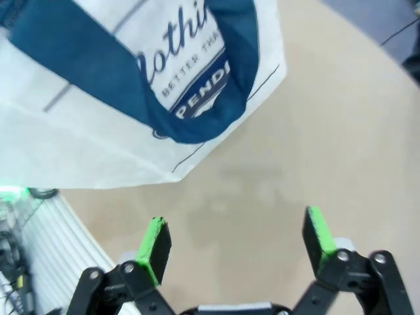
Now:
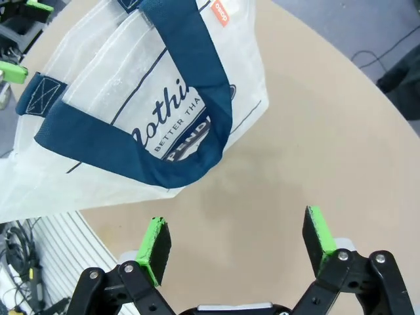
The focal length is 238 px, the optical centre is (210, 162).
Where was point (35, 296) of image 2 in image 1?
[25, 306]
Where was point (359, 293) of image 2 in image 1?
on the gripper
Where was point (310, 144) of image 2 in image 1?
[335, 118]
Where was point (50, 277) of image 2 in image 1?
[41, 286]
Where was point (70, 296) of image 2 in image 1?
[63, 304]
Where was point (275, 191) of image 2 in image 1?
[300, 172]
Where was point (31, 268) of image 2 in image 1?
[21, 276]
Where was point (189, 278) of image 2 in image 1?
[201, 282]
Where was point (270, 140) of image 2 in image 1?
[291, 113]
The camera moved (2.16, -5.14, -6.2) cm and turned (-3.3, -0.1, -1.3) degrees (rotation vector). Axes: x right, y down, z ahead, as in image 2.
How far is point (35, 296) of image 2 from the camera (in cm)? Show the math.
Same point in image 1: (25, 306)
Lens distortion: too large to triangulate
Depth ≈ 50.7 cm
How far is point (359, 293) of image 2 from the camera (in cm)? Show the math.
Same point in image 1: it moves with the camera, so can't triangulate
Depth ≈ 7.9 cm
